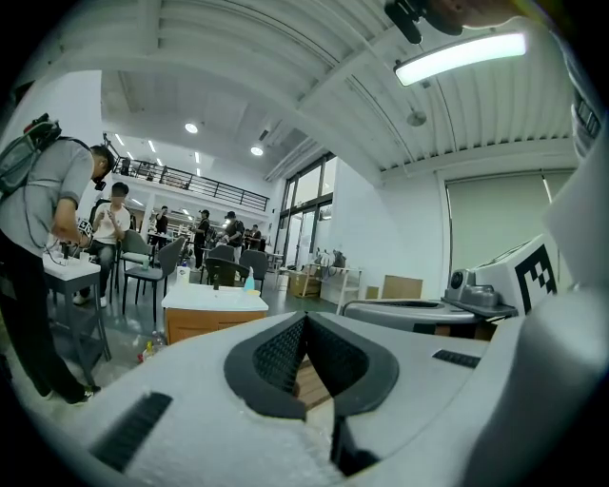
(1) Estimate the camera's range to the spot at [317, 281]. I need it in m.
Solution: 3.05m.
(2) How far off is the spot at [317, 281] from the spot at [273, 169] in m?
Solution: 5.40m.
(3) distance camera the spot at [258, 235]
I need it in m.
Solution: 5.35m.
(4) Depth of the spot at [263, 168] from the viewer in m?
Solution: 6.53m.
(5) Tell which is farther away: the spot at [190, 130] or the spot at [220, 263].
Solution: The spot at [190, 130].
